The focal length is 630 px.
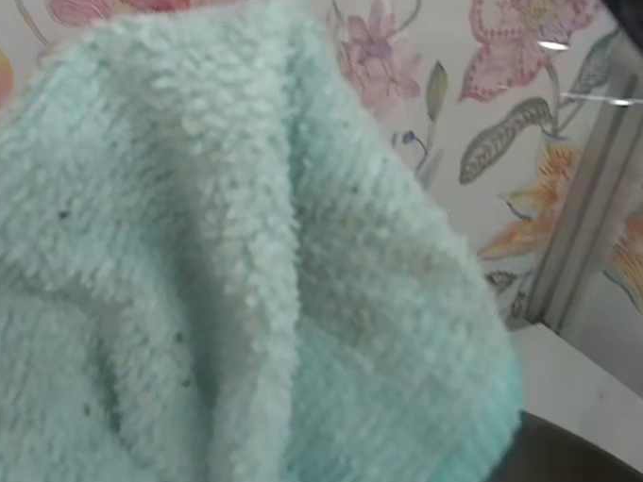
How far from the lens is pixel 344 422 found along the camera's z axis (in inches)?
3.88

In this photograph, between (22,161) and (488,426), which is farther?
(488,426)

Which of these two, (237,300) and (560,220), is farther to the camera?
(560,220)

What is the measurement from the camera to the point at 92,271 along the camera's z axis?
3.21 inches

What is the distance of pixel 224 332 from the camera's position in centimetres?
8.7

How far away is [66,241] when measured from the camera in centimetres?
7.9

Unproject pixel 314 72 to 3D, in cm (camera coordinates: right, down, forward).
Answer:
(-0.1, -2.2, 8.8)

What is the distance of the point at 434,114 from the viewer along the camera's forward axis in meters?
0.580

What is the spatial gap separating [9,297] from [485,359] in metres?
0.067

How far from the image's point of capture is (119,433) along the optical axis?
8.6 centimetres

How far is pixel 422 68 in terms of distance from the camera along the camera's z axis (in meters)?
0.546

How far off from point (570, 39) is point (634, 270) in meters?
0.239

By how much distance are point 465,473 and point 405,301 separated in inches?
1.05

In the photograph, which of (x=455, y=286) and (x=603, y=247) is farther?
(x=603, y=247)

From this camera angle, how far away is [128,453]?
86 mm

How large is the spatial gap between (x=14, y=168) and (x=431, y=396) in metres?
0.066

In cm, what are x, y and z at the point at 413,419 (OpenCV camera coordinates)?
(1.2, 2.4, 10.0)

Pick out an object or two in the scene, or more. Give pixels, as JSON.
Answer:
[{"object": "mint-teal terry cloth", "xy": [165, 257]}]
